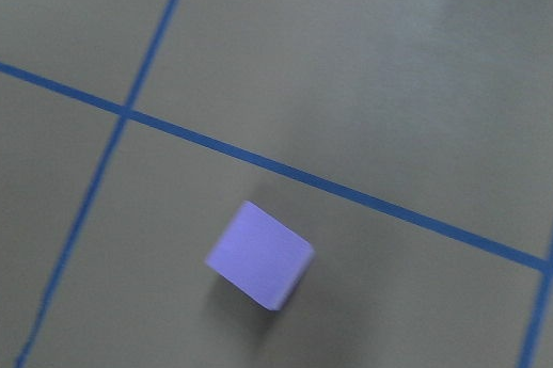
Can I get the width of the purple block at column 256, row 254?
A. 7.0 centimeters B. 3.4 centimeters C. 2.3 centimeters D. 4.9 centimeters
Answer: A
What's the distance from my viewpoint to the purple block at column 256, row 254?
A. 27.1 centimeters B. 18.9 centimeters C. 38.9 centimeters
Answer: C
